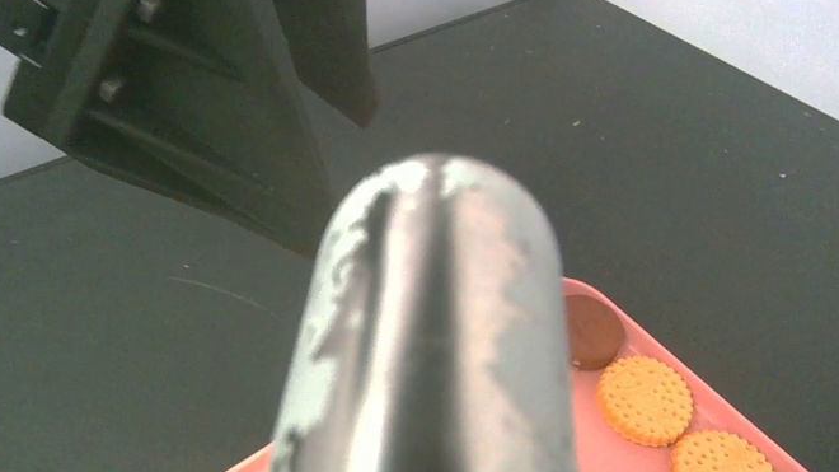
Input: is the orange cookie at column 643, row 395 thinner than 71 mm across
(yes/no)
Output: Yes.
